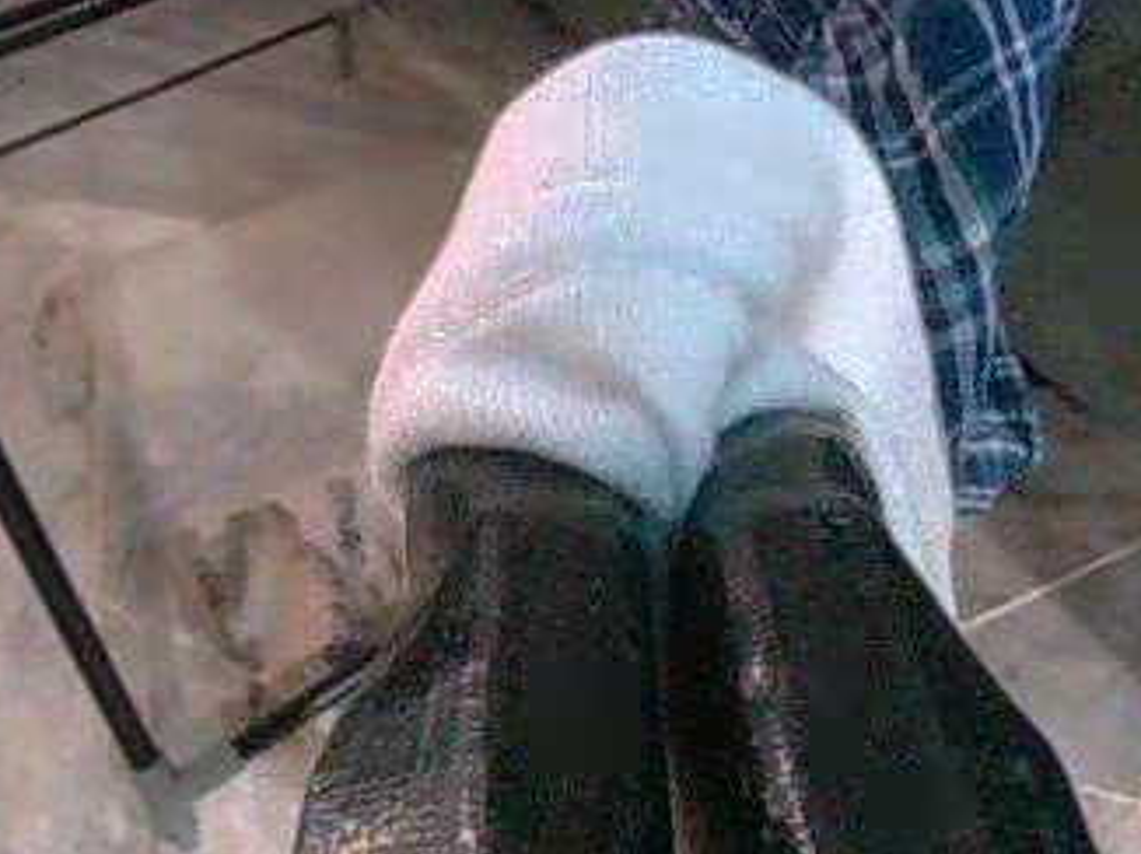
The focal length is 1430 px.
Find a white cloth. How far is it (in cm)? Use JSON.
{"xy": [673, 260], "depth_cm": 9.4}
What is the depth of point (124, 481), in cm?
94.5
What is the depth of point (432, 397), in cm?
8.8
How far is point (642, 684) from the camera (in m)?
0.066
